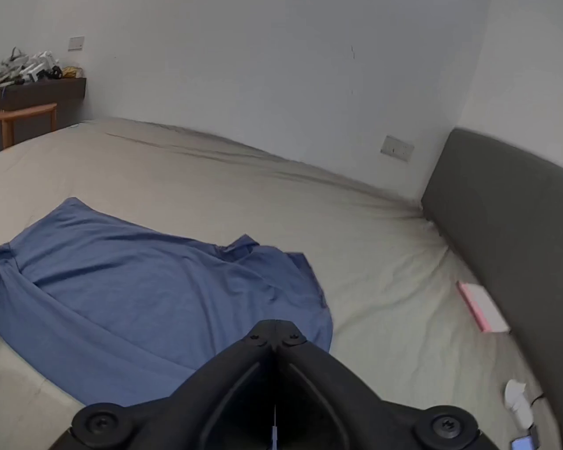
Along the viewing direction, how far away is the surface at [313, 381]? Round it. 7 cm
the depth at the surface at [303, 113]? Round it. 120 cm
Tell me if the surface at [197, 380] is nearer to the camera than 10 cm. yes
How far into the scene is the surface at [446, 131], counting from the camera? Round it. 112 cm
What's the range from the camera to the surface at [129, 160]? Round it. 81 cm
